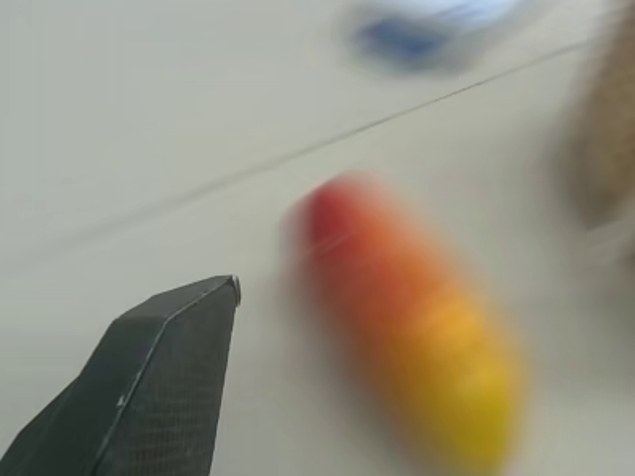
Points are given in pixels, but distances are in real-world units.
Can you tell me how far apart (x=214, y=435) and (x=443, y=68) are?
32.4 centimetres

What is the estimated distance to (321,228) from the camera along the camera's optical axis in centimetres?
22.9

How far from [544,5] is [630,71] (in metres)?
0.208

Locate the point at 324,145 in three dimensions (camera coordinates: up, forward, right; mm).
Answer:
(45, 307, 4)

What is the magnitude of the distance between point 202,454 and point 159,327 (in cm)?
2.1

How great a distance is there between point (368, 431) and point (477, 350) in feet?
0.131

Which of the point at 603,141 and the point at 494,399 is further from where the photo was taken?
the point at 603,141

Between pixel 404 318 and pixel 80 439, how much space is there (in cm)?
14.0

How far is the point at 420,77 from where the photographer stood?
36.4 cm

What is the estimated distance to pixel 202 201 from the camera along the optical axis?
27.1 centimetres

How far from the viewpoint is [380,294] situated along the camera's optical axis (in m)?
0.200

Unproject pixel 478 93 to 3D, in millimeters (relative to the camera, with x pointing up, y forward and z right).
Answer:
(82, 353, 91)

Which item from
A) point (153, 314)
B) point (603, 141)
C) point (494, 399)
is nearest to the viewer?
point (153, 314)

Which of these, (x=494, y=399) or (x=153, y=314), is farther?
(x=494, y=399)

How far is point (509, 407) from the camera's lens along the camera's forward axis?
17.8 cm

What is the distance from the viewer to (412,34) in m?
0.400

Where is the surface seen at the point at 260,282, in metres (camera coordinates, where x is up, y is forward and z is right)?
(-0.016, 0.230, -0.020)

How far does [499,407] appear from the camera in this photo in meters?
0.177

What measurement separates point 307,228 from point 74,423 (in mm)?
178

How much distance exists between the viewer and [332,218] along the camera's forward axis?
22.9cm

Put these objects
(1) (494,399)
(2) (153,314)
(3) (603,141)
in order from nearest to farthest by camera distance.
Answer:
1. (2) (153,314)
2. (1) (494,399)
3. (3) (603,141)

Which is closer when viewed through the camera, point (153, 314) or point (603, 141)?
point (153, 314)

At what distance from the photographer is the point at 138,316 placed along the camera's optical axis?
0.251 feet
